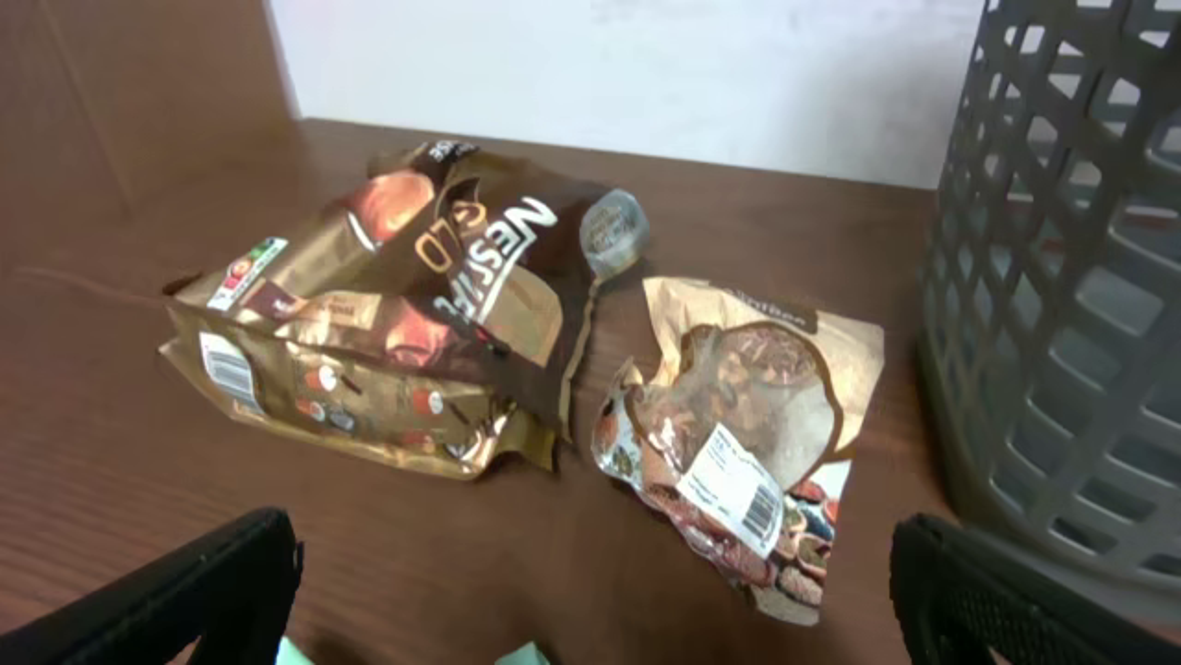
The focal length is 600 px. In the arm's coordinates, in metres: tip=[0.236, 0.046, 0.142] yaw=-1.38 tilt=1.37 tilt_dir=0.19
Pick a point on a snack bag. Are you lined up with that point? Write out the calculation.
Snack bag: pixel (724, 436)
Where the gripper would land if it went straight down: below the image
Gap right in the image ≈ 0.063 m
Gap up in the image ≈ 0.135 m
Image right, in the arm's axes = (cos(yaw), sin(yaw)) = (cos(-1.38), sin(-1.38)) = (0.190, -0.982)
Image up, in the arm's axes = (-sin(yaw), cos(yaw)) = (0.982, 0.190)
Move = gap right × image right + gap up × image up = 0.063 × (0.190, -0.982) + 0.135 × (0.982, 0.190) = (0.145, -0.036) m
New position = tip + move = (0.236, 0.046) + (0.145, -0.036) = (0.381, 0.010) m
Distance to move = √(0.145² + (-0.036)²) = 0.149 m
Lined up (within 0.02 m)? 0.149 ≥ 0.02, so no
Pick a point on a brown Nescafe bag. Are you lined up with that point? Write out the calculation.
Brown Nescafe bag: pixel (382, 338)
Where the gripper would land if it went straight down: below the image
Gap right in the image ≈ -0.094 m
Gap up in the image ≈ 0.157 m
Image right, in the arm's axes = (cos(yaw), sin(yaw)) = (cos(-1.38), sin(-1.38)) = (0.190, -0.982)
Image up, in the arm's axes = (-sin(yaw), cos(yaw)) = (0.982, 0.190)
Move = gap right × image right + gap up × image up = -0.094 × (0.190, -0.982) + 0.157 × (0.982, 0.190) = (0.136, 0.122) m
New position = tip + move = (0.236, 0.046) + (0.136, 0.122) = (0.372, 0.168) m
Distance to move = √(0.136² + 0.122²) = 0.183 m
Lined up (within 0.02 m)? 0.183 ≥ 0.02, so no
